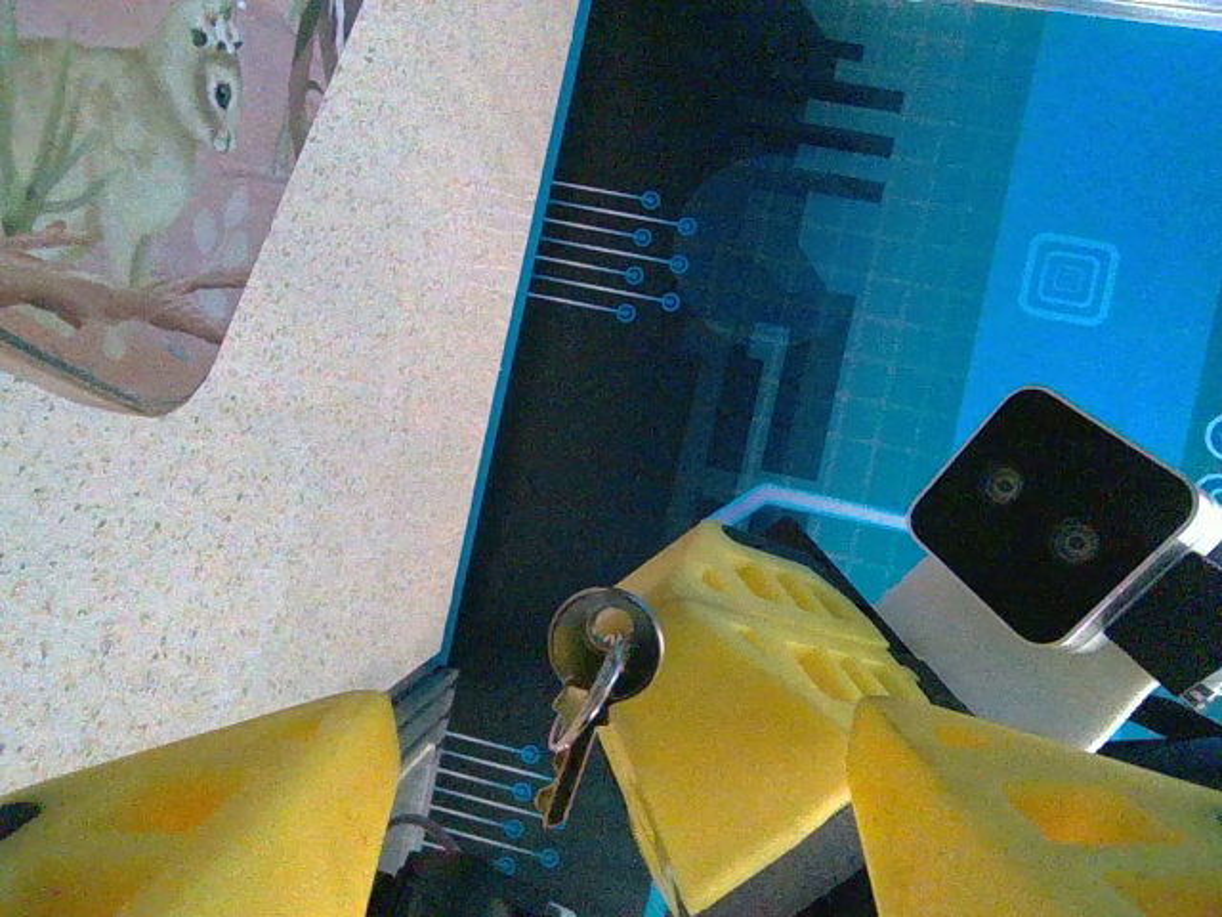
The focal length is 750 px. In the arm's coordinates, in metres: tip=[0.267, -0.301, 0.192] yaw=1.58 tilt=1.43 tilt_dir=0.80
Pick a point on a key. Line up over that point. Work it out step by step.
Key: at (608, 640)
Where the gripper would land: (620, 730)
Error right in the image ≈ 0.010 m
Error up in the image ≈ 0.004 m
Image right, in the arm's axes = (cos(yaw), sin(yaw)) = (cos(1.58), sin(1.58)) = (-0.009, 1.000)
Image up, in the arm's axes = (-sin(yaw), cos(yaw)) = (-1.000, -0.009)
Move = error right · image right + error up · image up = 0.010 · (-0.009, 1.000) + 0.004 · (-1.000, -0.009) = (-0.004, 0.010) m
New position = tip + move = (0.267, -0.301) + (-0.004, 0.010) = (0.263, -0.291) m
Distance to move = √((-0.004)² + 0.010²) = 0.011 m
Lined up before moving (within 0.02 m)? 0.011 < 0.02, so yes
